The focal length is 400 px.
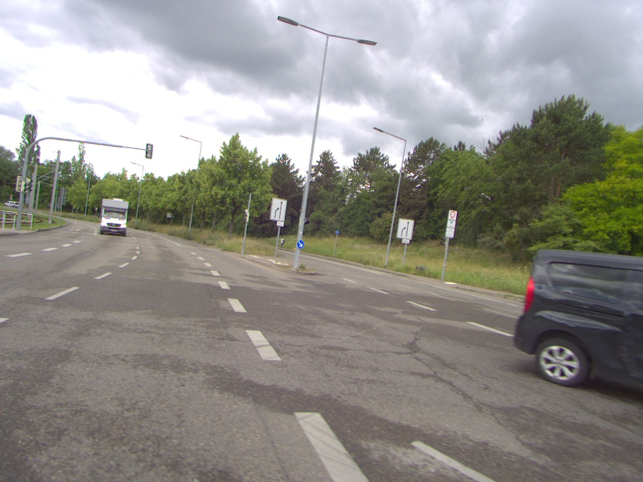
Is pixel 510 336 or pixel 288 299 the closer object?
pixel 510 336

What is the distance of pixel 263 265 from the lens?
21039 mm

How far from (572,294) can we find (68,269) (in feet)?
38.7

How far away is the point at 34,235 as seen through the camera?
2188 centimetres

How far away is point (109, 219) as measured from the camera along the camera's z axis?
31890mm

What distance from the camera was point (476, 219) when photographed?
44584mm

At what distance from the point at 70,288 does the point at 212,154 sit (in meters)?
38.7

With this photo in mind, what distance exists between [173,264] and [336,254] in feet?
104

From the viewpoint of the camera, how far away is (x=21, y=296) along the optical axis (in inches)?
264

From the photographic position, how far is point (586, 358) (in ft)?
17.6

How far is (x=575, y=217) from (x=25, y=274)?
35741mm

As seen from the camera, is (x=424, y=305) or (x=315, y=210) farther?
(x=315, y=210)

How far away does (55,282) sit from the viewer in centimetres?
840

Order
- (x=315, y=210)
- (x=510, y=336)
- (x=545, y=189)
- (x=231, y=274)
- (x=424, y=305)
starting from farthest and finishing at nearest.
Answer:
1. (x=315, y=210)
2. (x=545, y=189)
3. (x=231, y=274)
4. (x=424, y=305)
5. (x=510, y=336)

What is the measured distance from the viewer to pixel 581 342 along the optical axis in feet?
18.0

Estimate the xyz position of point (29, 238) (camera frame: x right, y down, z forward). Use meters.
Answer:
(-14.63, -0.12, 19.22)

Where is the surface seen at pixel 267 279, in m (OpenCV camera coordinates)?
(-2.02, 1.38, 14.74)

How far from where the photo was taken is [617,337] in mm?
5214

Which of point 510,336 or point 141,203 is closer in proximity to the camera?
point 510,336

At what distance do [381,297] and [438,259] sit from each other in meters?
28.7

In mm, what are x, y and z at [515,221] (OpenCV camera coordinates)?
(19629, -1878, 41387)

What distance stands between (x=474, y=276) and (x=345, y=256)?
739 inches

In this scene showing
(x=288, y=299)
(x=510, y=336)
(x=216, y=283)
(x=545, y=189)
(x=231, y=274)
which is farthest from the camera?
(x=545, y=189)
